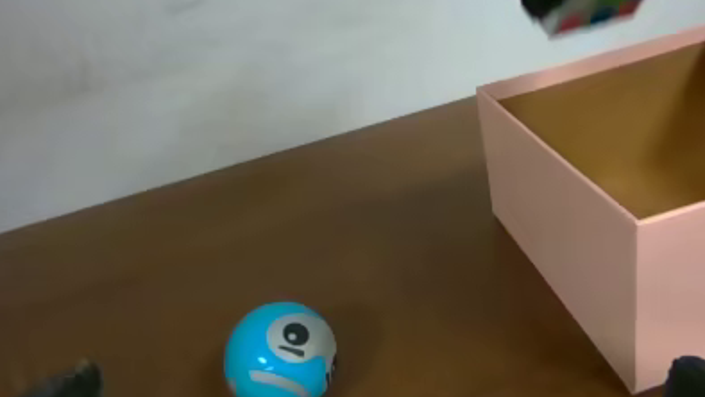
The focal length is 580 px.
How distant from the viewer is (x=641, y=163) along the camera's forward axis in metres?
0.429

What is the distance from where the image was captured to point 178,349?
0.393m

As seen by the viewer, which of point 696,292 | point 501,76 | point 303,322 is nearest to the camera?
point 696,292

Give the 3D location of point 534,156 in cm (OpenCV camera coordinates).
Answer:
(10.1, -2.3, 31.6)

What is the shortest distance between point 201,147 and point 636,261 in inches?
18.67

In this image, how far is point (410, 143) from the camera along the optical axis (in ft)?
1.882

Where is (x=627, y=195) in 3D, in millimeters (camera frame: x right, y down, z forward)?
(201, -2, 412)

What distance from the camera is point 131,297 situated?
45.9cm

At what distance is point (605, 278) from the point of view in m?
0.268

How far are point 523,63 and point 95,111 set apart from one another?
0.445 meters

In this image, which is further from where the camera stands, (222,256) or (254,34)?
(254,34)

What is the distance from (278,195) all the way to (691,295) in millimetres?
372

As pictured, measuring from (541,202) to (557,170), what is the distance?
1.71 inches

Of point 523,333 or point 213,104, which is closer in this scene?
point 523,333

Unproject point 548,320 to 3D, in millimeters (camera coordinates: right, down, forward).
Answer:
(114, 71, 332)

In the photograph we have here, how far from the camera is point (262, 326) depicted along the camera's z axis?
0.299m

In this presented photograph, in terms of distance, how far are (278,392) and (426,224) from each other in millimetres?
198

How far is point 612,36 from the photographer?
631 mm

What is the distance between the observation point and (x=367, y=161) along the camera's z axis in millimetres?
561

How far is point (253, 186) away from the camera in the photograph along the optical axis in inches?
22.55

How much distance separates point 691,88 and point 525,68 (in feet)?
0.784

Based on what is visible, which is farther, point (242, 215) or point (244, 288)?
point (242, 215)

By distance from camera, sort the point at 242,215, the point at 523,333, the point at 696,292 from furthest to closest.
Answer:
the point at 242,215, the point at 523,333, the point at 696,292
